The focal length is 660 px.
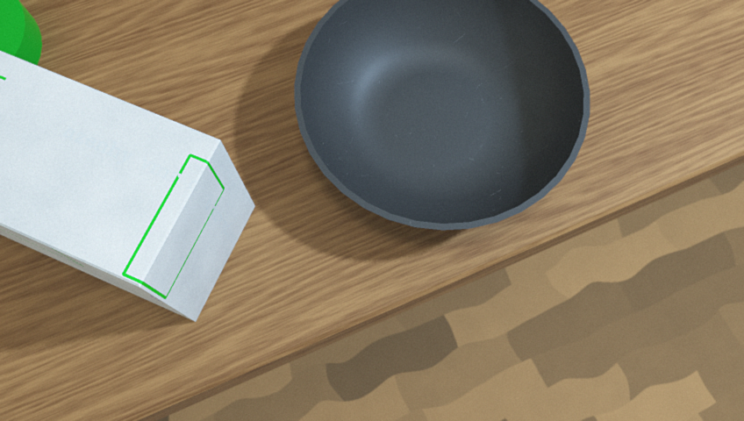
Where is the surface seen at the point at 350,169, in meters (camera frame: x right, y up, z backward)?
(-0.011, 0.020, -0.325)

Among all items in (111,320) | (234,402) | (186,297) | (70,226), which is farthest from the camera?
(234,402)

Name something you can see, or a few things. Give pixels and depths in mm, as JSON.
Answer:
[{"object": "bowl", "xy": [442, 107], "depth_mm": 350}]

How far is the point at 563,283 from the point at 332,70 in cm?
82.8

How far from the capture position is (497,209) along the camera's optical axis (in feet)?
1.01

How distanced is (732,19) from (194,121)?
0.30 metres

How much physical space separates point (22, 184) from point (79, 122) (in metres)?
0.03

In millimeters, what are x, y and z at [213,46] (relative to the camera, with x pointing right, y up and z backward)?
(-88, 91, -366)

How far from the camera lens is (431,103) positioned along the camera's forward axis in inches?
13.80

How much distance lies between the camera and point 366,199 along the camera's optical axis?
1.006 ft

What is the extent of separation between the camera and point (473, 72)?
1.168 feet

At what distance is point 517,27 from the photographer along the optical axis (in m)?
0.34

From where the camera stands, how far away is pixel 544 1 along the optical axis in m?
0.38

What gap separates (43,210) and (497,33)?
23.4cm

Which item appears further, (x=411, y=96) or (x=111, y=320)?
(x=411, y=96)

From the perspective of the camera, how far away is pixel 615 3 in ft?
1.23

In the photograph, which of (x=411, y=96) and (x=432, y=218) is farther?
(x=411, y=96)

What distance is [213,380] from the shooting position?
309mm
